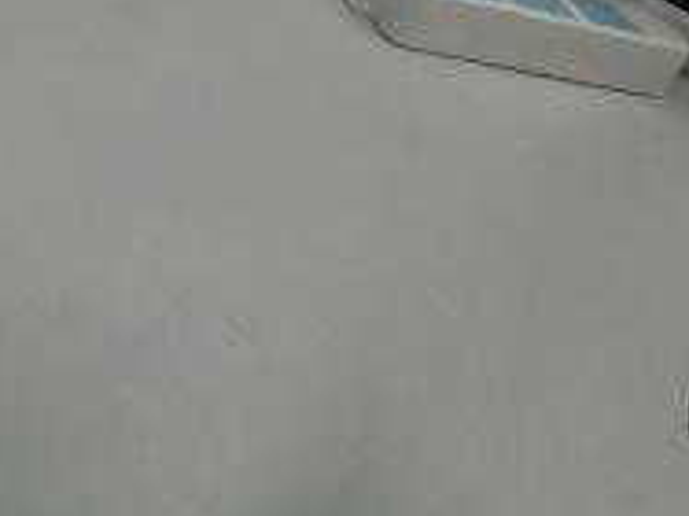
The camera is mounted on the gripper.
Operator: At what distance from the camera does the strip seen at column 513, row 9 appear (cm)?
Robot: 36.5
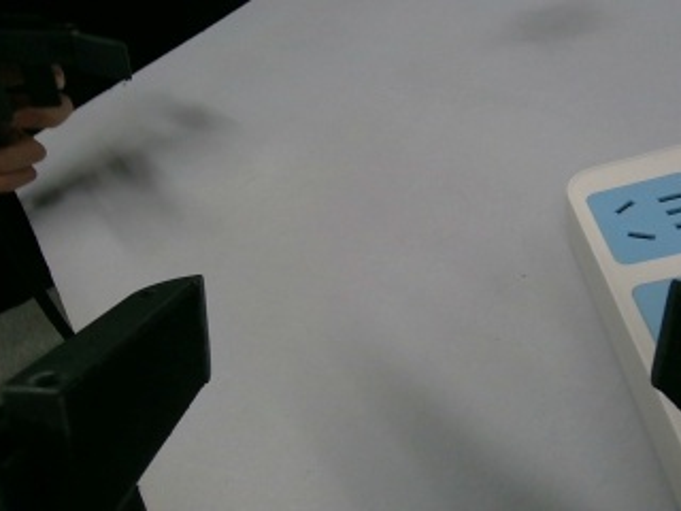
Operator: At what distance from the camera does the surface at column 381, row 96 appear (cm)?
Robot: 31.3
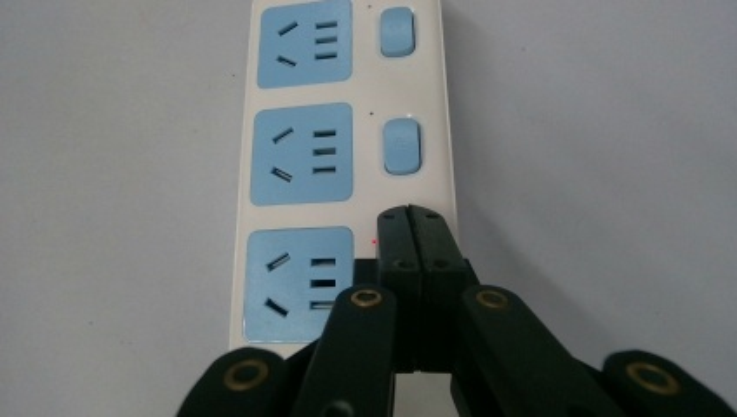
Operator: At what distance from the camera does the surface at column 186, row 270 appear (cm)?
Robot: 15.2
